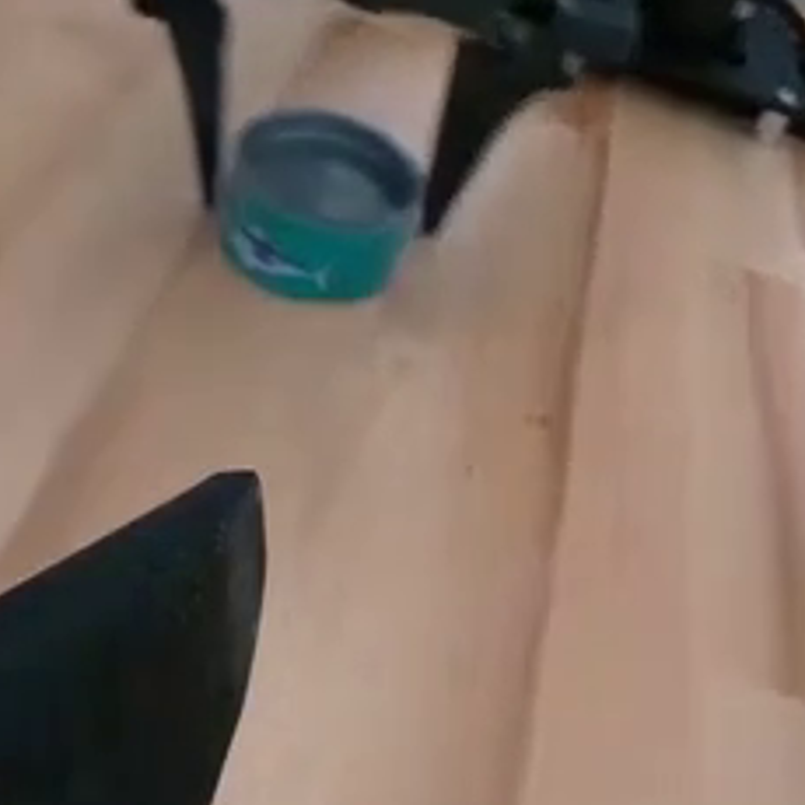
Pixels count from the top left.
Teleop here, how wide is the teal can at column 323, row 183 so I can set the jaws?

6.1 cm

Please report the distance between the lens and the teal can at column 323, row 183.

37.9 cm

